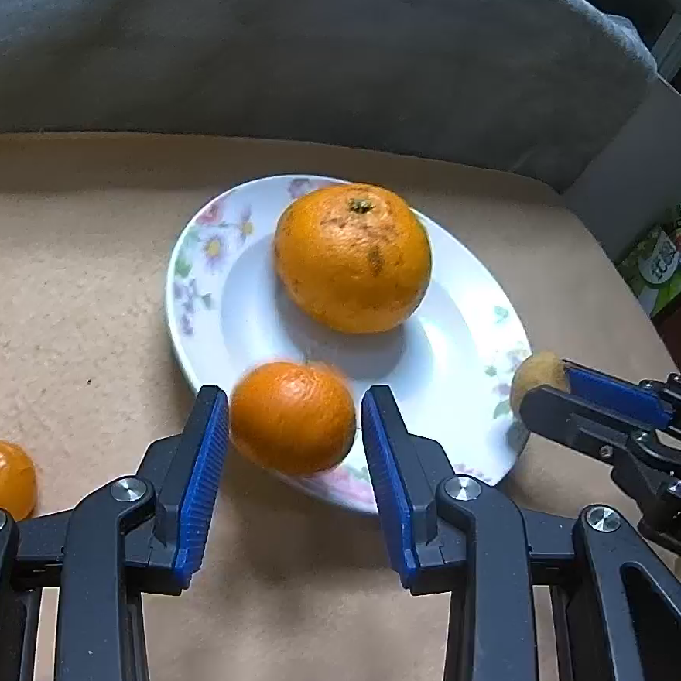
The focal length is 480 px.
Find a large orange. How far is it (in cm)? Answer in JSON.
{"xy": [350, 258], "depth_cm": 18.9}
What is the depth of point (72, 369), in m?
0.170
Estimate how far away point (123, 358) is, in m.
0.182
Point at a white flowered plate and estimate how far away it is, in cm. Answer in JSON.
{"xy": [189, 304], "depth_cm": 18.1}
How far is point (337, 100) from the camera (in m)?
0.280
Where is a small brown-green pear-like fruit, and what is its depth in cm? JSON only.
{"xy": [535, 377], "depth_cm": 16.6}
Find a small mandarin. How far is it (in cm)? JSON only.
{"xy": [294, 419], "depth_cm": 11.1}
